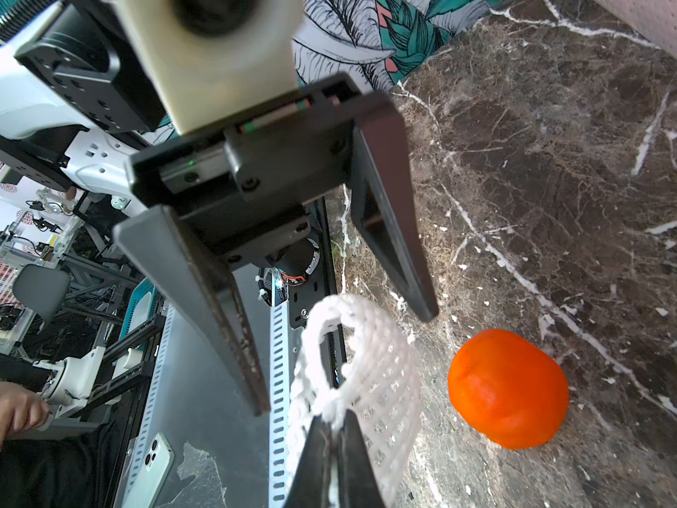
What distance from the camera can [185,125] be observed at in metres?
0.107

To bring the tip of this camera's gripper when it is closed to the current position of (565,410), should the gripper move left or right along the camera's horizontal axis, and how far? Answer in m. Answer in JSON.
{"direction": "right", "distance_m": 0.156}

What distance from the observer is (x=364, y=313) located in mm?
117

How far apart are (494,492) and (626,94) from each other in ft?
1.211

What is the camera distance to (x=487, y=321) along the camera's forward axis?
11.00 inches

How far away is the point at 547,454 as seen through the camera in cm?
21.7

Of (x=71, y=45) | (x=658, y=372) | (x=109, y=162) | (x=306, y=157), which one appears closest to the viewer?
(x=306, y=157)

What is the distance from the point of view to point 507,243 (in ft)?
0.982

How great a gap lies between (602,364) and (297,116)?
0.275 meters

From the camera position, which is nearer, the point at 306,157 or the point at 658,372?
the point at 306,157

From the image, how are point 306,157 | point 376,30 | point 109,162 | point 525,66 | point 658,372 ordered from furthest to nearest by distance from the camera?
point 376,30, point 525,66, point 109,162, point 658,372, point 306,157

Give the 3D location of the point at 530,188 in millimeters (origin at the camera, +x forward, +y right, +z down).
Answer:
(310, 204, -64)

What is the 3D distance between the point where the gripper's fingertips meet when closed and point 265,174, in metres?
0.089

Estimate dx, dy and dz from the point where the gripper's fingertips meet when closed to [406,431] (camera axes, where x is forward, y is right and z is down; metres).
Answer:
(0.003, 0.025, 0.003)

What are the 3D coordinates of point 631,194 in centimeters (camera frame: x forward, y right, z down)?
(25.6, 25.5, -4.8)

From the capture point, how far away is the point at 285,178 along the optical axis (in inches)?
4.74

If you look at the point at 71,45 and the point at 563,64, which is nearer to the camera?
the point at 71,45

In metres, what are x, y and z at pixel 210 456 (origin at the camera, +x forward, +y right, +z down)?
(0.415, -0.194, 0.284)

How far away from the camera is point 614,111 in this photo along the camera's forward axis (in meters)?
0.294

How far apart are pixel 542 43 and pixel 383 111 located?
1.353ft

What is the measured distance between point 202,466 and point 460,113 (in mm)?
616

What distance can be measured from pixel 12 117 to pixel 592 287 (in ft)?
1.724

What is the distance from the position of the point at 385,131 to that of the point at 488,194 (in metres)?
0.269

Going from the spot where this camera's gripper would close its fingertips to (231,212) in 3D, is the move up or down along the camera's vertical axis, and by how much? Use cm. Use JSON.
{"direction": "up", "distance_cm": 7.0}

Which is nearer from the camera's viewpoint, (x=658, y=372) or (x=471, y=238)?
(x=658, y=372)

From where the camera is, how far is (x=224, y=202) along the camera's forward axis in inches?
4.74

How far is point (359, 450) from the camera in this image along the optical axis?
7.2 cm
